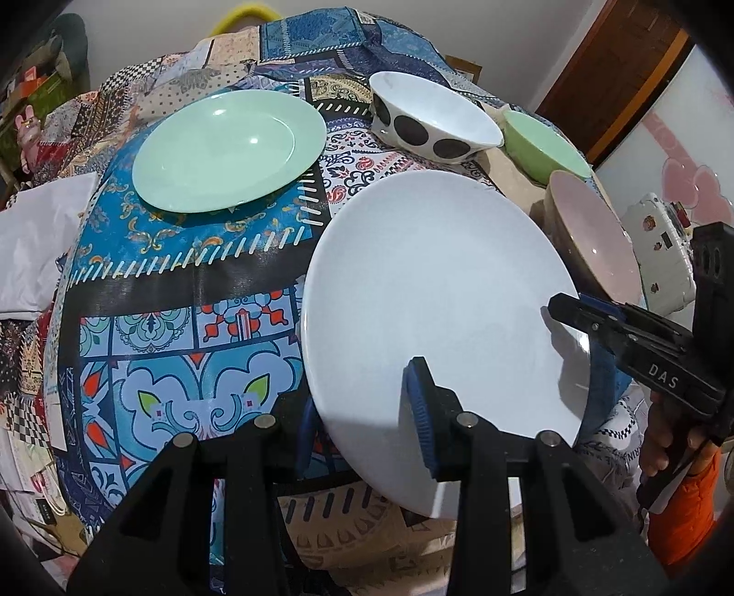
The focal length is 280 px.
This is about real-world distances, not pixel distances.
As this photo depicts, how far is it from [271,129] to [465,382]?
0.865 feet

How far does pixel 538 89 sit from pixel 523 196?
232.5cm

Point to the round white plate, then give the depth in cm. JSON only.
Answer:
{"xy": [436, 293], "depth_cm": 15.5}

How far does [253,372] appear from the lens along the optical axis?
0.474 feet

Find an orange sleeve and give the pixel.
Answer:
[686,510]

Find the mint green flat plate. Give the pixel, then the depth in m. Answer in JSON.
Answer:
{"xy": [230, 151], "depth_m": 0.204}

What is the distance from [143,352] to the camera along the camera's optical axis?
0.426ft

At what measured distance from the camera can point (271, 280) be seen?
0.165m

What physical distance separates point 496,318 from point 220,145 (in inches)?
10.48

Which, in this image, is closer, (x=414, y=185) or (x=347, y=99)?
(x=414, y=185)

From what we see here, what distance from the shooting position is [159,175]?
0.566 ft

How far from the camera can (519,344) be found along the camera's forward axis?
0.157m

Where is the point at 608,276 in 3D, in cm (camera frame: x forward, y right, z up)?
(22.6, 26.4, 2.2)

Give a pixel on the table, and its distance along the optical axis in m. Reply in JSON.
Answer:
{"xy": [184, 284], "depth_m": 0.153}

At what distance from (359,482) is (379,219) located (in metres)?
0.137

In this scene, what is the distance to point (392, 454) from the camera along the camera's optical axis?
9.8 cm

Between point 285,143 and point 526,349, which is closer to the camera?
point 526,349

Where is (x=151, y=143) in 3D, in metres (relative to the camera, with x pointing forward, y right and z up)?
(0.176, -0.204, 0.144)

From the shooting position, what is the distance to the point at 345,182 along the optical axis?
0.193 metres

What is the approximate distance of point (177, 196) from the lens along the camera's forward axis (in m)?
0.167

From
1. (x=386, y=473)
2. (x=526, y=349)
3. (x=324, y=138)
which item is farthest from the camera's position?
(x=324, y=138)
